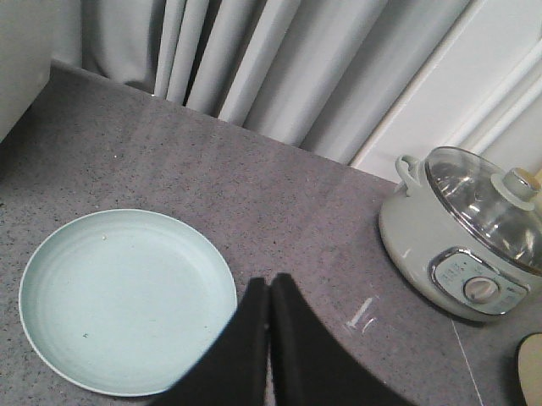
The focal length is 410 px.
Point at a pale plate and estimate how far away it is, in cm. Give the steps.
Location: (127, 293)
Edges: (60, 375), (183, 223)
Size in the image = √((183 − 60)² + (375 − 223)²) = 196 px
True size ≈ 19.1 cm
Depth = focal length × true size ÷ size in the image = 410 × 19.1 ÷ 196 = 40.0 cm
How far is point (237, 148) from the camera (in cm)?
66.5
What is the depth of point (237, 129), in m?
0.699
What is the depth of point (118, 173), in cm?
52.1
